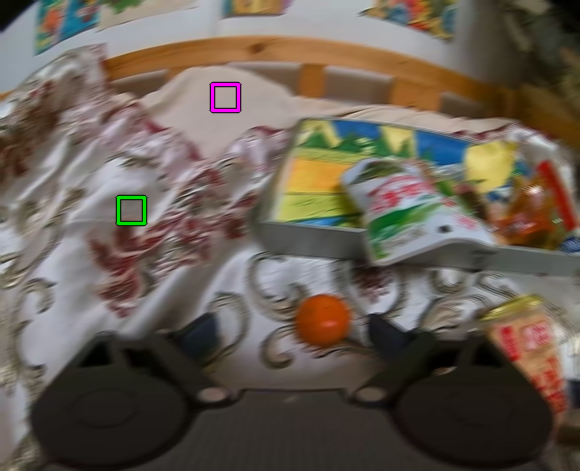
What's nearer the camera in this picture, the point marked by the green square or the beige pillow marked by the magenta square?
the point marked by the green square

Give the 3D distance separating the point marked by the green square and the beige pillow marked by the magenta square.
0.249 m

